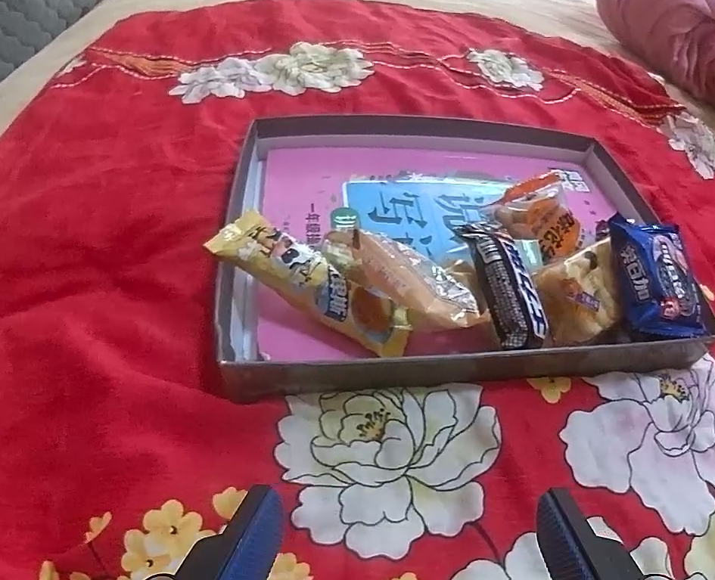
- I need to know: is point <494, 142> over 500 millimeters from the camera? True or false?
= False
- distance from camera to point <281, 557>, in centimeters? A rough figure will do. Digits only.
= 17
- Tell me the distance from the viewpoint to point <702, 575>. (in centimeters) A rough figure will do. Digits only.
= 16
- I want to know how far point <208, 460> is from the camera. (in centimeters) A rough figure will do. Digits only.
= 20
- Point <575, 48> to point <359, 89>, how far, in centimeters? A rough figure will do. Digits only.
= 36
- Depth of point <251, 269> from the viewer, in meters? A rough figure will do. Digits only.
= 0.24
